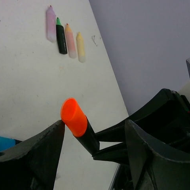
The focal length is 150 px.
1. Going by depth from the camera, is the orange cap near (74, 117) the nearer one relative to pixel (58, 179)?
yes
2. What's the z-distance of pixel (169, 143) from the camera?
Roughly 15.7 centimetres from the viewpoint.
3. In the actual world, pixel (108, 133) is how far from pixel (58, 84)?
It comes to 21.0 centimetres.
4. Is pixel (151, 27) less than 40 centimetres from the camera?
no
